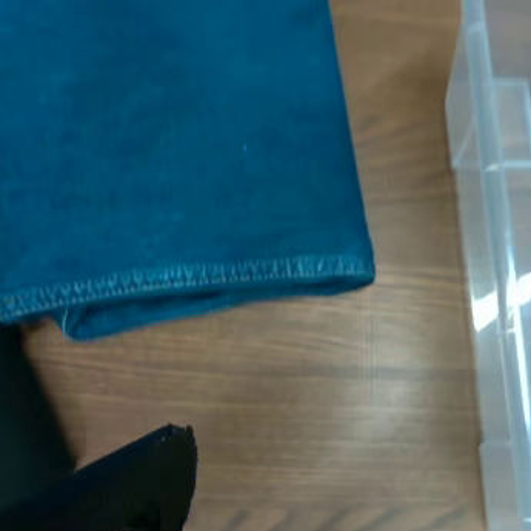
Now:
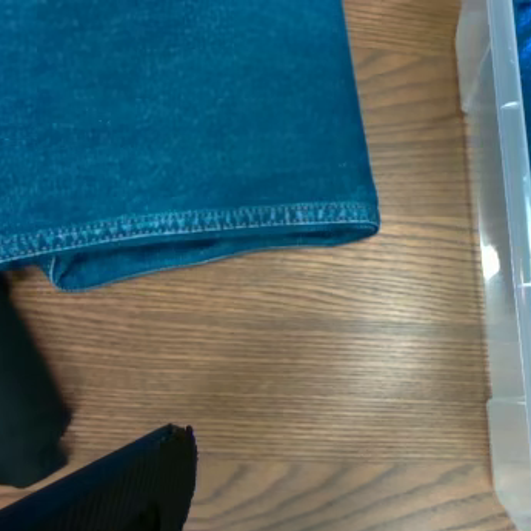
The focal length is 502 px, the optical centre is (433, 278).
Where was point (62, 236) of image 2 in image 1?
[78, 289]
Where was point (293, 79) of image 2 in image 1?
[295, 143]
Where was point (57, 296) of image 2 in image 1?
[68, 346]
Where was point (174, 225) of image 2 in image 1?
[183, 278]
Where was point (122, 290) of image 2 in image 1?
[129, 339]
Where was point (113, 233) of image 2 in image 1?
[125, 285]
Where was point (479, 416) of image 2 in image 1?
[472, 459]
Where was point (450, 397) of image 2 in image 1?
[443, 441]
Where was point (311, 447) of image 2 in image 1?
[308, 492]
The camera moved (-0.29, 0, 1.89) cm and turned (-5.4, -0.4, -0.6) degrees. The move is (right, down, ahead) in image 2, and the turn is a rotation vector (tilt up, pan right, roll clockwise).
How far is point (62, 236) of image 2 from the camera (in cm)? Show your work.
Same point in image 1: (78, 289)
Lens distortion: too large to triangulate
Depth ≈ 26.0 cm
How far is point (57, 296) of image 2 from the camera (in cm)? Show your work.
Same point in image 1: (68, 346)
Lens distortion: too large to triangulate
Depth ≈ 30.0 cm
